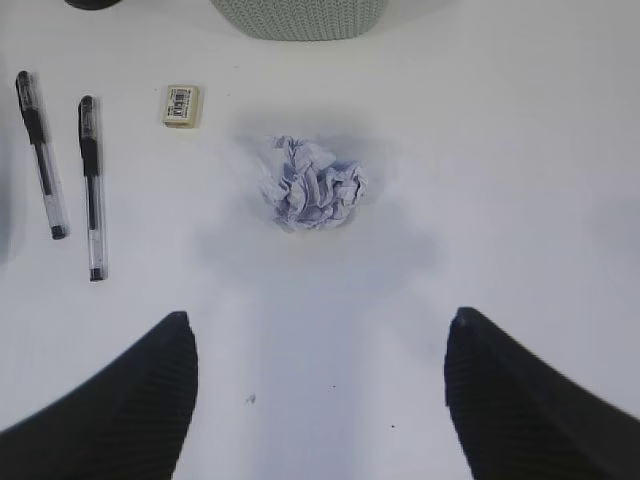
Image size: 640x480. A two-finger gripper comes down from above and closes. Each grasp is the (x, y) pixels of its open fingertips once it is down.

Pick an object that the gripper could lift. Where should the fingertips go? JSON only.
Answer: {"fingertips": [[263, 222], [341, 143]]}

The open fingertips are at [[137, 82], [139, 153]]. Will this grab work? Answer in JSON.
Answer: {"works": false, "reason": "misses"}

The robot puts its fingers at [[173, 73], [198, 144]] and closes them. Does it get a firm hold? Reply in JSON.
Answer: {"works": true}

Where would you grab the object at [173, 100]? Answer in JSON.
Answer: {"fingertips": [[156, 108], [210, 108]]}

